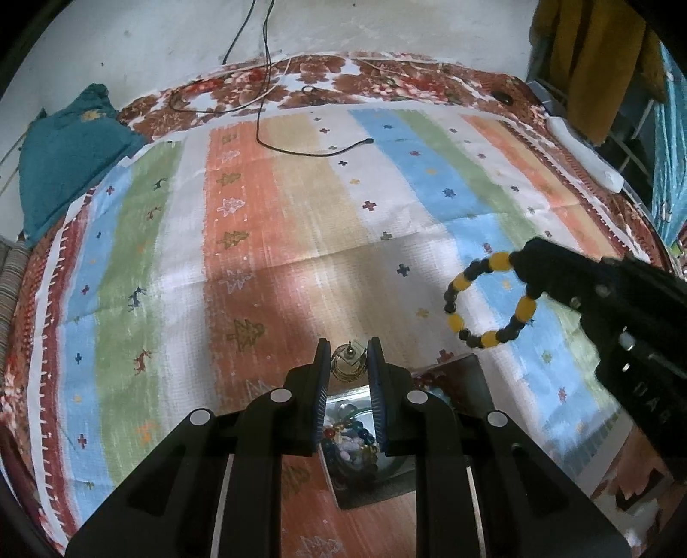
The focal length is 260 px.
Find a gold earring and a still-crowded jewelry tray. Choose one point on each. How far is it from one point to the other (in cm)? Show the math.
Gold earring: at (348, 364), depth ≈ 11.6 cm
Still-crowded jewelry tray: at (356, 446), depth ≈ 19.6 cm
Offset across the image ≈ 10.4 cm
Depth offset = 19.6 - 11.6 = 8.0 cm
Straight-line distance = √(offset across the image² + depth offset²) = √(10.4² + 8.0²) = 13.1 cm
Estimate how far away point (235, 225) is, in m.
0.32
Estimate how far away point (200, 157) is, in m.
0.40
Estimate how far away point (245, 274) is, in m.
0.29
